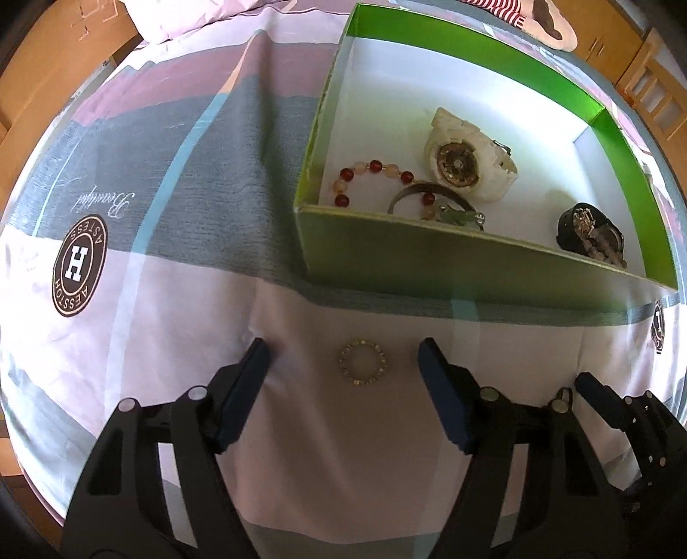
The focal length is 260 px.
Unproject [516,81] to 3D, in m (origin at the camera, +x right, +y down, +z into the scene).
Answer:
(0.162, -0.179, 0.157)

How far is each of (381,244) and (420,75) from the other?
0.21 meters

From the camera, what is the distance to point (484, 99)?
187 mm

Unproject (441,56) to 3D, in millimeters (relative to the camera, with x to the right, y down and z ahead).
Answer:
(84, -187, 158)

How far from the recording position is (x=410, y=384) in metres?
0.12

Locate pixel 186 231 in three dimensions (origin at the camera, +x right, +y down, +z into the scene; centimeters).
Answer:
(-9.3, -2.5, 13.5)

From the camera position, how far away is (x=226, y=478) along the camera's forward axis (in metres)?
0.10

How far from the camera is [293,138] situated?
0.524 feet

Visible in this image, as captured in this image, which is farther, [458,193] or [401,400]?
[458,193]

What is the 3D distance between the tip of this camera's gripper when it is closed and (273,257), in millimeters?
56

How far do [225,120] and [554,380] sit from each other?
0.30 m

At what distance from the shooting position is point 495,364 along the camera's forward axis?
12.3cm

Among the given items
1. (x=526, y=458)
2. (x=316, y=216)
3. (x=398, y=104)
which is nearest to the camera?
(x=316, y=216)

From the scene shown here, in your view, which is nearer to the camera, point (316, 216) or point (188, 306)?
point (316, 216)

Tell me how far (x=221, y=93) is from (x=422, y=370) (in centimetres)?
25.8

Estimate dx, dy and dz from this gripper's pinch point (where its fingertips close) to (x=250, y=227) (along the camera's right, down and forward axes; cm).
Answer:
(-5.0, -6.0, 0.6)

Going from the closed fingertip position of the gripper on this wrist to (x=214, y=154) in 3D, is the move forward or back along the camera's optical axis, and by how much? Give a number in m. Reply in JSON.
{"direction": "forward", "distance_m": 0.023}

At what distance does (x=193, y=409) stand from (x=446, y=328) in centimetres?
11.8

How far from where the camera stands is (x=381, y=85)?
18.4 cm

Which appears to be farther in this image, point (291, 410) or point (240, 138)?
point (240, 138)

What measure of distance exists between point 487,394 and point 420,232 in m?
0.06

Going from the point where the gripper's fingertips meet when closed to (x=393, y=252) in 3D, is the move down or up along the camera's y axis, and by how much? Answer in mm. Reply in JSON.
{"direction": "up", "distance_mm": 41}

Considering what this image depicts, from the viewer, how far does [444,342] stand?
125mm

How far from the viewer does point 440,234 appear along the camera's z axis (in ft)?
0.22

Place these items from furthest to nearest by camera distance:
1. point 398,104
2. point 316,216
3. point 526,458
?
1. point 398,104
2. point 526,458
3. point 316,216

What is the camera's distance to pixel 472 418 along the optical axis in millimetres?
65

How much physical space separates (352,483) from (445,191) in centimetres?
17.0
